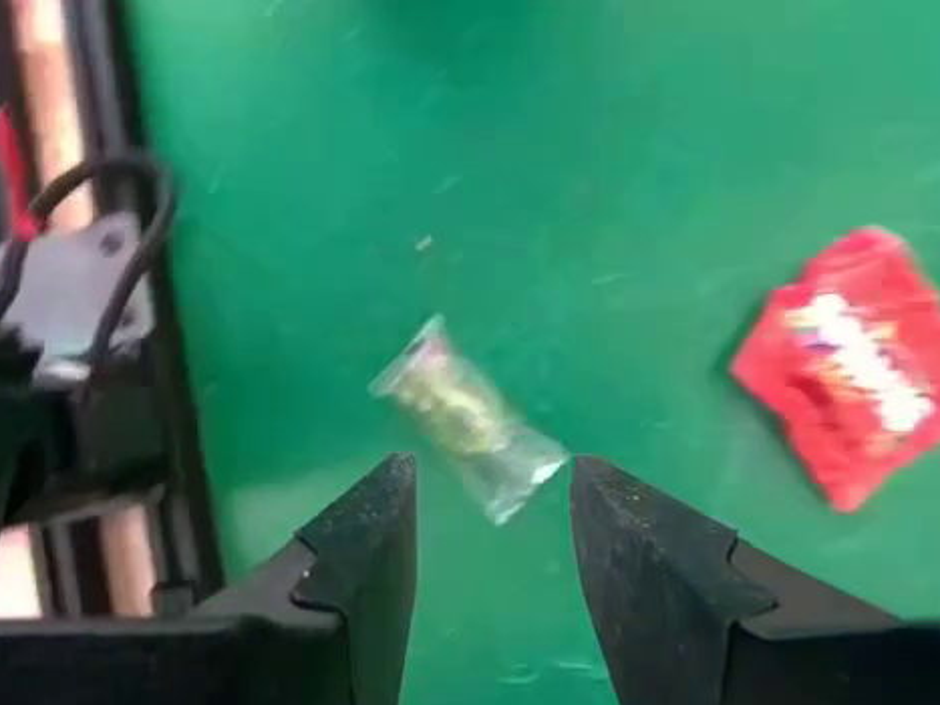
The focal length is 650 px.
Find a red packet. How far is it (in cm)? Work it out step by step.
Position in the image: (876, 375)
Opposite edges: (800, 282), (927, 451)
Size in pixels = sqrt((927 - 800)^2 + (451 - 282)^2) = 211 px
Physical size: about 7.7 cm
Depth = focal length * physical size / size in pixels = 650 * 7.7 / 211 = 23.7 cm
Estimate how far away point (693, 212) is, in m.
0.248
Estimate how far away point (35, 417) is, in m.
0.209
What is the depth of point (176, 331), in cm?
27.6
